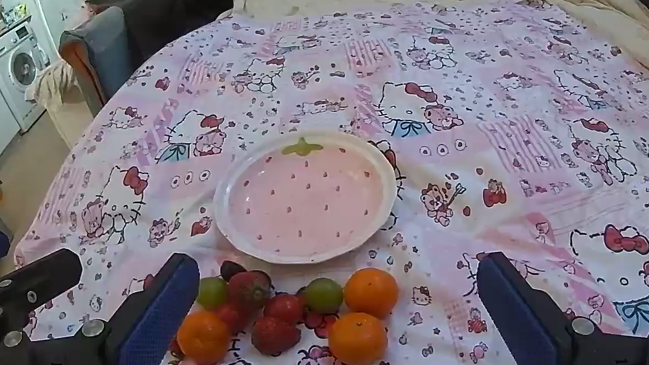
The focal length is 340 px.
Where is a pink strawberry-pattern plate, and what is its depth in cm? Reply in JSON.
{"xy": [307, 197], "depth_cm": 38.5}
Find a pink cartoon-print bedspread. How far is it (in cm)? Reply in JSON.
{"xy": [526, 140], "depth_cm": 37.5}
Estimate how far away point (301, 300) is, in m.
0.271
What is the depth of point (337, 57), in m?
0.619
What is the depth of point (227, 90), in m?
0.563
